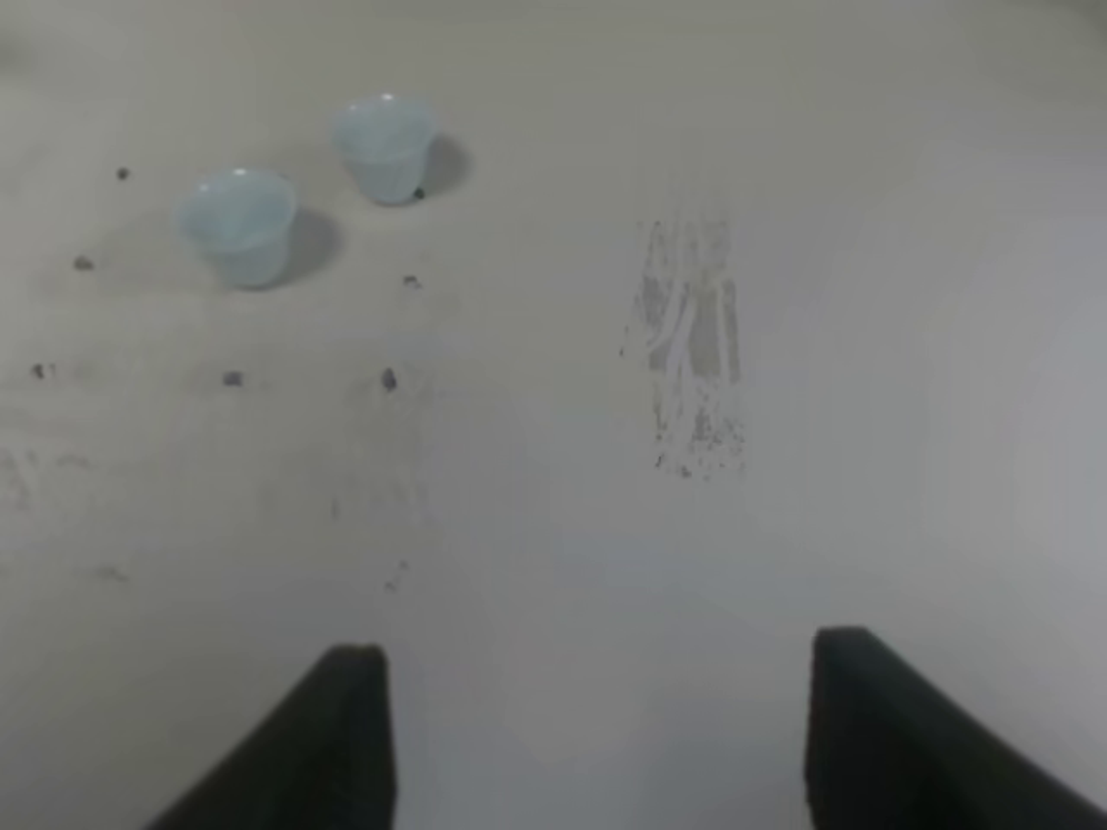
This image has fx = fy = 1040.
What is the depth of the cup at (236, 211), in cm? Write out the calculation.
Real span: about 5.6 cm
Edges: (236, 170), (236, 287)
Span in pixels = 287 - 170 = 117 px
Distance = focal length * real span / span in pixels = 1040 * 5.6 / 117 = 49.8 cm
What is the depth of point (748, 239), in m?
0.533
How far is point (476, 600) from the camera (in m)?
0.406
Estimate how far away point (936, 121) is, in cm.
59.2
